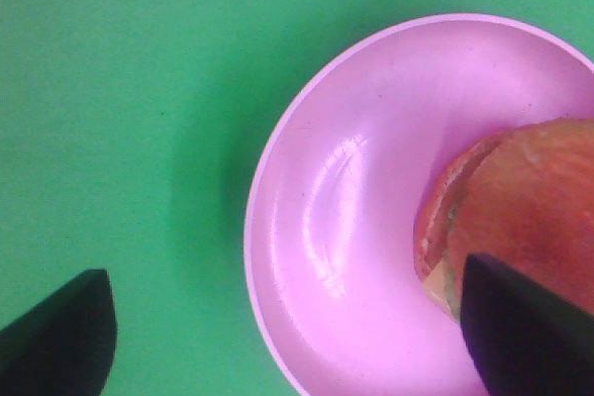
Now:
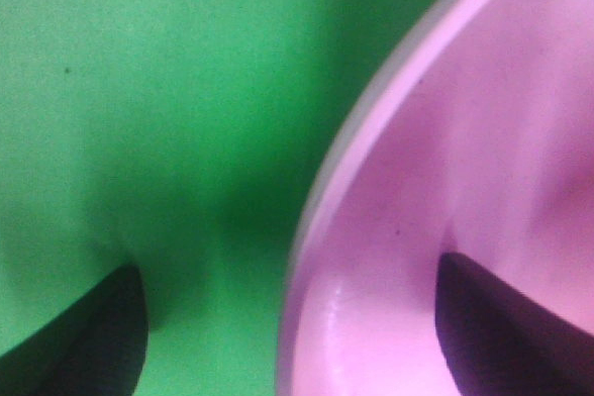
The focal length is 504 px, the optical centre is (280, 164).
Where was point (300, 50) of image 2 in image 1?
[257, 108]
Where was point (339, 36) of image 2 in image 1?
[273, 103]
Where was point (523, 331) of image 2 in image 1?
on the gripper
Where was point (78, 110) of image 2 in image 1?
[161, 129]
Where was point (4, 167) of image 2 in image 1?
[126, 153]
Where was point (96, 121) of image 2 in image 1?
[168, 134]
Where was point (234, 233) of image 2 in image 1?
[225, 193]
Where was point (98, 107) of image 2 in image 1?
[170, 128]
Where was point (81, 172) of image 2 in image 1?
[158, 157]
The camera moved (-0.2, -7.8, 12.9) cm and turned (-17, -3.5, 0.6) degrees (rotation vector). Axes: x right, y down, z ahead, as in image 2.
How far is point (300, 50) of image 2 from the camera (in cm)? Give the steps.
Same point in image 1: (257, 108)
Lens distortion: small
Without the rotation = (257, 108) rotated by (17, 3.5, -0.6) degrees = (286, -53)
Shift in y = -53 - 50 = -103 px
Pixels from centre = -53 - 164 = -217 px
Depth = (focal length * move down - pixels from centre * move ahead) / shift = (504 * (-7.8) - (-217) * 12.9) / (-103) = (-3931.2 - (-2799.3)) / (-103) = -1131.9 / (-103) = 11.0 cm
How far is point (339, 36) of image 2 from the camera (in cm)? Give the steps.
Same point in image 1: (273, 103)
Lens distortion: small
Without the rotation = (273, 103) rotated by (17, 3.5, -0.6) degrees = (303, -60)
Shift in y = -60 - 36 = -96 px
Pixels from centre = -60 - 164 = -224 px
Depth = (focal length * move down - pixels from centre * move ahead) / shift = (504 * (-7.8) - (-224) * 12.9) / (-96) = (-3931.2 - (-2889.6)) / (-96) = -1041.6 / (-96) = 10.8 cm
